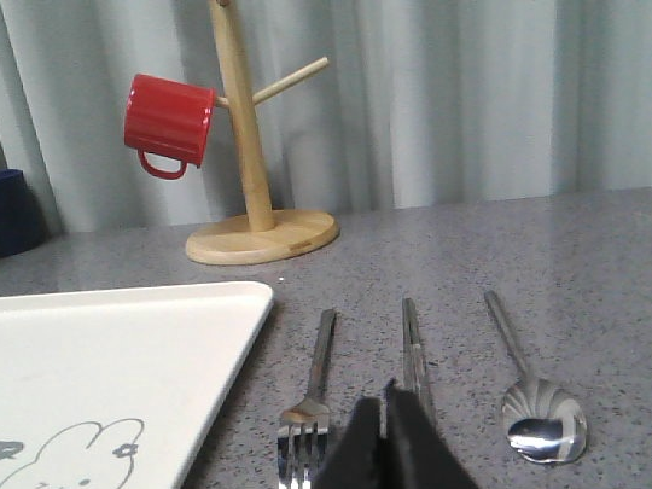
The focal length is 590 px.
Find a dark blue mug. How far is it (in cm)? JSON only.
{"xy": [19, 220], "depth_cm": 62.4}
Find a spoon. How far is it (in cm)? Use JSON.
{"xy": [545, 423], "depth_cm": 27.1}
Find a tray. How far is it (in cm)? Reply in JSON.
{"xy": [112, 380], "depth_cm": 35.3}
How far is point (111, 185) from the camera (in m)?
0.693
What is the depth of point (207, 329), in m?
0.408
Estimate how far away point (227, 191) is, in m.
0.681
